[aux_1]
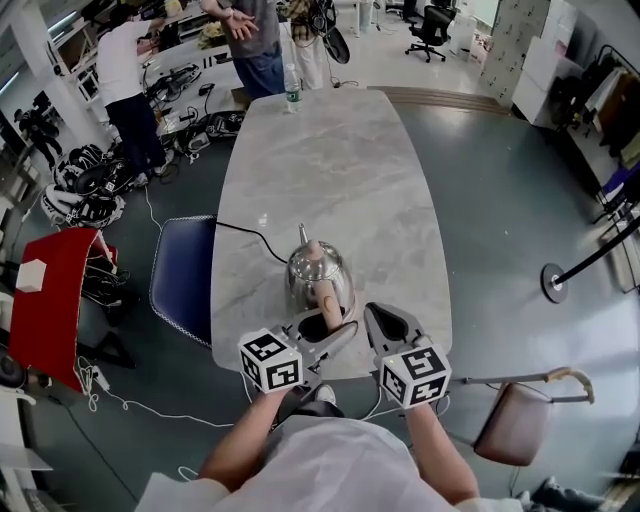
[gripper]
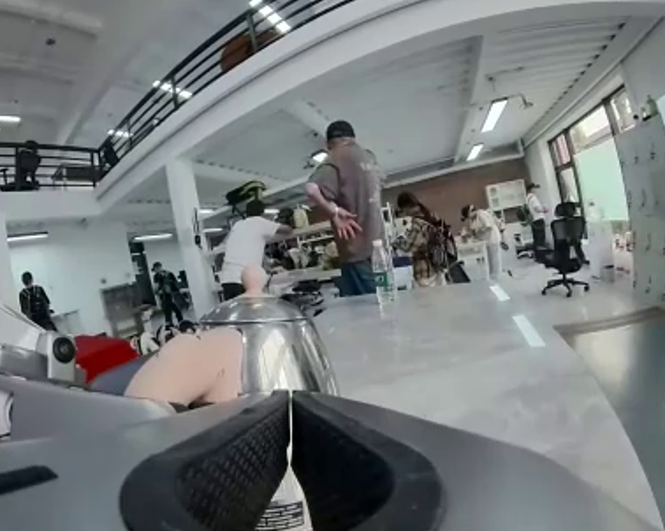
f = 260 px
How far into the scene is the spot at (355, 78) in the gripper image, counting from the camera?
Roughly 2.48 metres from the viewpoint.

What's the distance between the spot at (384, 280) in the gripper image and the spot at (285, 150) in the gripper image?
Just about 3.46 metres.

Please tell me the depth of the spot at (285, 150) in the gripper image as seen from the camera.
It's 3.79 metres away.

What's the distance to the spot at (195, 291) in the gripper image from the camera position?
About 2.88 metres.

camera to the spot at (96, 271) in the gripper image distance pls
The spot at (96, 271) in the gripper image sits about 3.97 metres away.

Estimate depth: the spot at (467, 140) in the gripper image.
Approximately 4.66 metres.

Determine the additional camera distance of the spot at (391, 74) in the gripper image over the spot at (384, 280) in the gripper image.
Roughly 1.53 metres farther from the camera.

